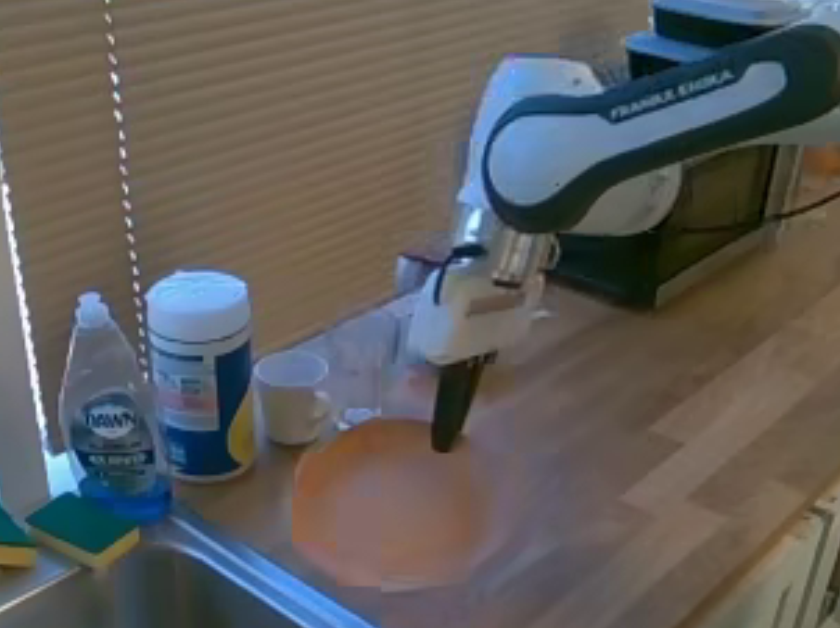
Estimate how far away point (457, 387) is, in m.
1.006
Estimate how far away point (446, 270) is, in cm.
90.2
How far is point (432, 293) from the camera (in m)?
0.918
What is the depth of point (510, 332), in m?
1.031
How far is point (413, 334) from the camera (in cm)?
92.9
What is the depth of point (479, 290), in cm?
93.4
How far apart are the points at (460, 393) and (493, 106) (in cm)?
25.0
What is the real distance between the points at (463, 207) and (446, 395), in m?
0.172
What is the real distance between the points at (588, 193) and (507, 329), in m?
0.244
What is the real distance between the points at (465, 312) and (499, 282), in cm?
5.6
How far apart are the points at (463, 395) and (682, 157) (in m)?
0.318
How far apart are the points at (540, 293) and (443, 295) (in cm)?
18.1
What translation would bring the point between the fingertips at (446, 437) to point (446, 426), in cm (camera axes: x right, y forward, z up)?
-0.2, -1.3, 1.1
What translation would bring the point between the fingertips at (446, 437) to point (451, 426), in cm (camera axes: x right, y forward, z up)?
0.3, -1.6, 1.1
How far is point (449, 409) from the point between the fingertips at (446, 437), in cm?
3.3
